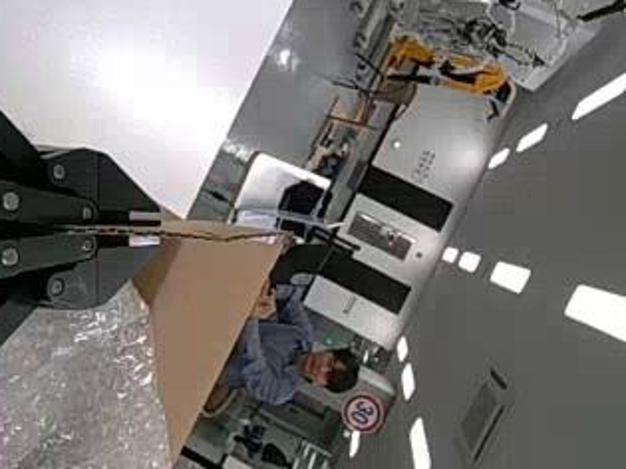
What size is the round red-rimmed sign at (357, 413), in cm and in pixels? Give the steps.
Real span ≈ 44.1 cm
Opposite edges: (342, 413), (382, 413)
Apparent span = 382 − 342 = 40 px
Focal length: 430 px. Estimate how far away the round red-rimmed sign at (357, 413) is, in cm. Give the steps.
Distance = focal length × real span / apparent span = 430 × 44.1 / 40 = 474.1 cm
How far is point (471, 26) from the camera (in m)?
3.626
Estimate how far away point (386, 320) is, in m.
10.561
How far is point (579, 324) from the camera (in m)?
3.253
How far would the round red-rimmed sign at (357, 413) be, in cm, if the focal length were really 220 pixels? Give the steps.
Distance = focal length × real span / apparent span = 220 × 44.1 / 40 = 242.6 cm
